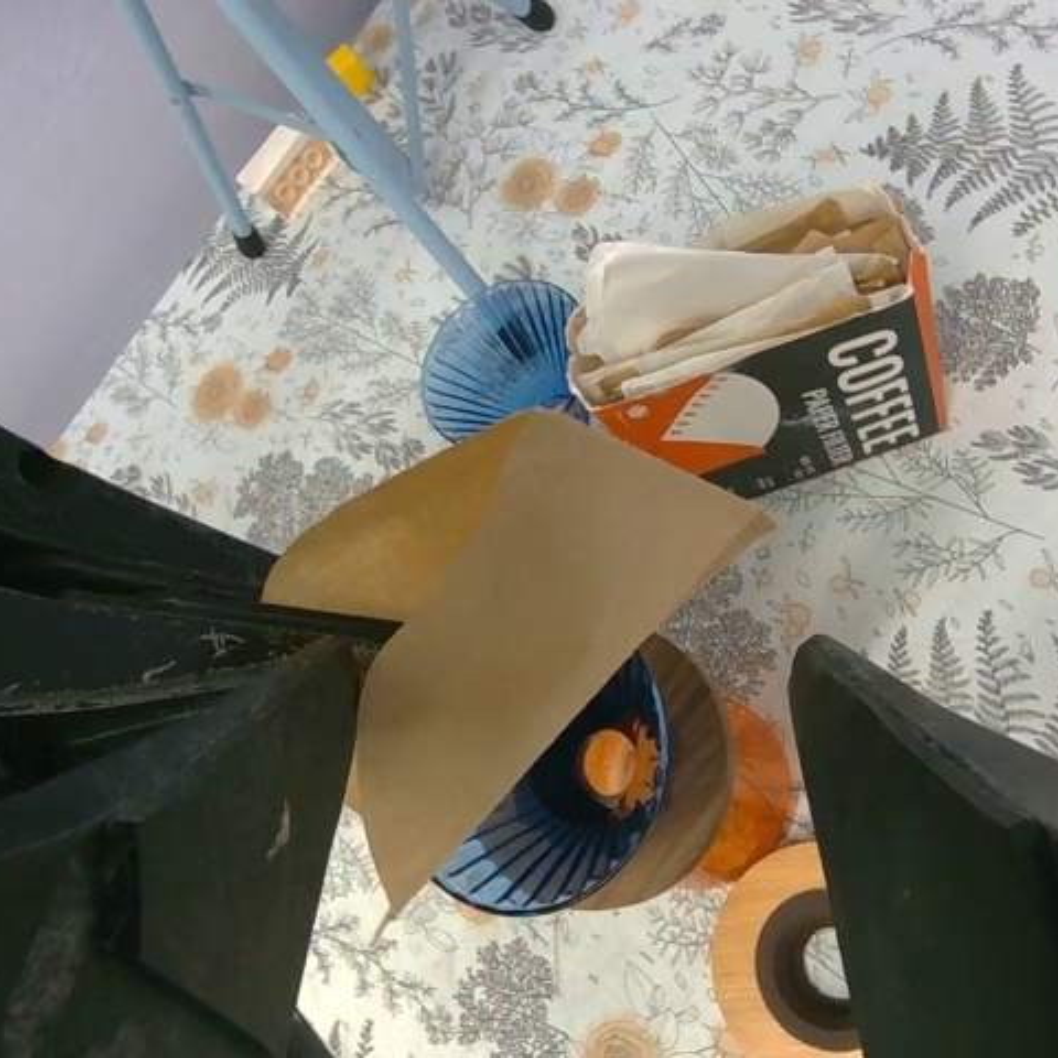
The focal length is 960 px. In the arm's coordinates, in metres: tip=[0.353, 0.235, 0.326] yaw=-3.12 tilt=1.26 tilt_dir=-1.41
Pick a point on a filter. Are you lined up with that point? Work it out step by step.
Filter: pixel (538, 591)
Spot straight below the gripper: (581, 661)
Error right in the image ≈ -0.004 m
Error up in the image ≈ 0.010 m
Image right, in the arm's axes = (cos(yaw), sin(yaw)) = (cos(-3.12), sin(-3.12)) = (-1.000, -0.022)
Image up, in the arm's axes = (-sin(yaw), cos(yaw)) = (0.022, -1.000)
Move = error right × image right + error up × image up = -0.004 × (-1.000, -0.022) + 0.010 × (0.022, -1.000) = (0.004, -0.010) m
New position = tip + move = (0.353, 0.235) + (0.004, -0.010) = (0.357, 0.225) m
Length of the move = √(0.004² + (-0.010)²) = 0.011 m
Lined up (within 0.02 m)? 0.011 < 0.02, so yes
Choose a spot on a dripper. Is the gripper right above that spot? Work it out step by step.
Dripper: pixel (587, 814)
Spot straight below the gripper: (581, 661)
Error right in the image ≈ -0.082 m
Error up in the image ≈ -0.007 m
Image right, in the arm's axes = (cos(yaw), sin(yaw)) = (cos(-3.12), sin(-3.12)) = (-1.000, -0.022)
Image up, in the arm's axes = (-sin(yaw), cos(yaw)) = (0.022, -1.000)
Move = error right × image right + error up × image up = -0.082 × (-1.000, -0.022) + (-0.007) × (0.022, -1.000) = (0.082, 0.009) m
New position = tip + move = (0.353, 0.235) + (0.082, 0.009) = (0.435, 0.244) m
Length of the move = √(0.082² + 0.009²) = 0.082 m
Lined up (within 0.02 m)? 0.082 ≥ 0.02, so no
